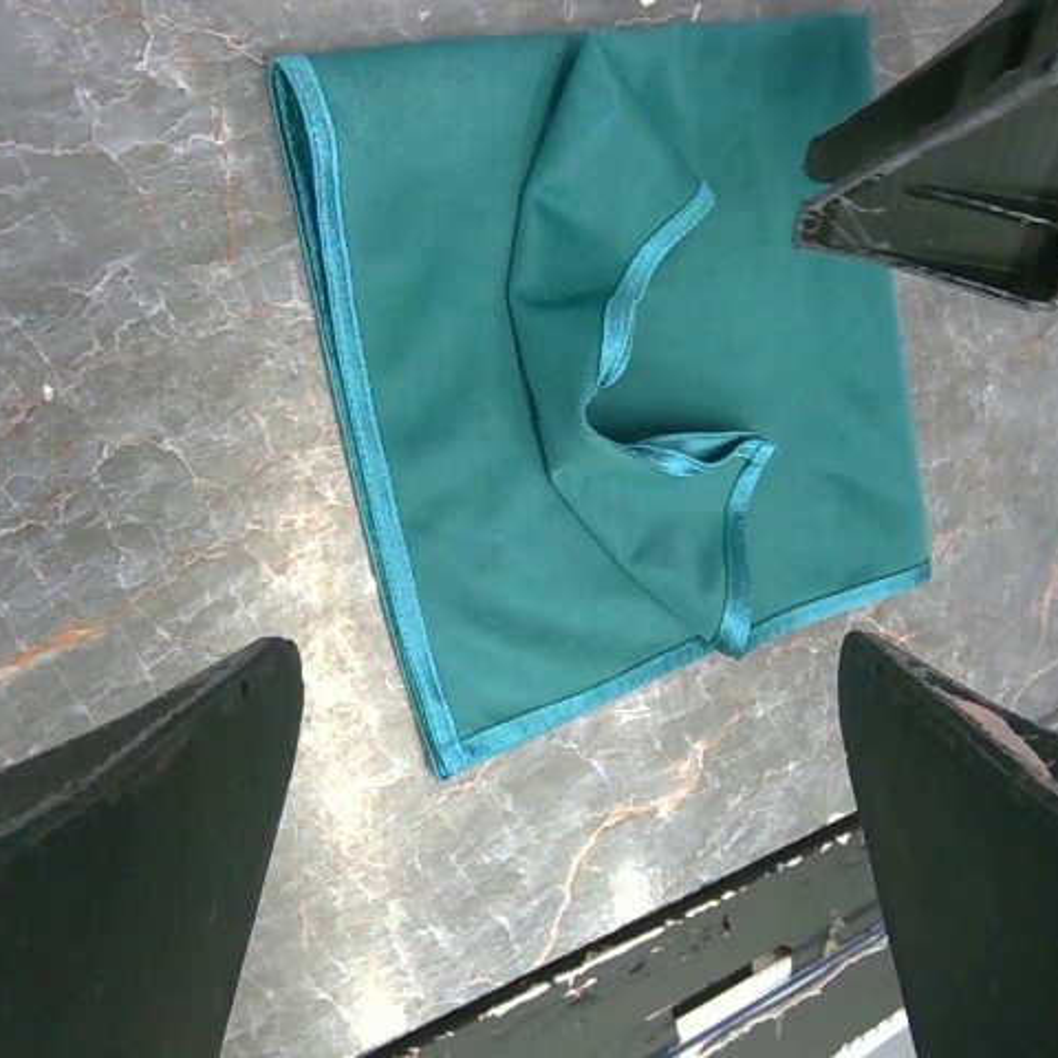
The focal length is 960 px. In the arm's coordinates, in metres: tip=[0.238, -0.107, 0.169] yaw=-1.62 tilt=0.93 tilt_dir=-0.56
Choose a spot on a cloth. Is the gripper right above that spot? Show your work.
Cloth: pixel (618, 375)
Going straight down, the gripper lands at: (272, 548)
Error right in the picture ≈ 0.106 m
Error up in the picture ≈ 0.051 m
Picture right, in the arm's axes = (cos(yaw), sin(yaw)) = (cos(-1.62), sin(-1.62)) = (-0.049, -0.999)
Picture up, in the arm's axes = (-sin(yaw), cos(yaw)) = (0.999, -0.049)
Move = error right * picture right + error up * picture up = 0.106 * (-0.049, -0.999) + 0.051 * (0.999, -0.049) = (0.046, -0.108) m
New position = tip + move = (0.238, -0.107) + (0.046, -0.108) = (0.284, -0.215) m
Distance to move = sqrt(0.046^2 + (-0.108)^2) = 0.117 m
Lined up (within 0.02 m)? 0.117 >= 0.02, so no
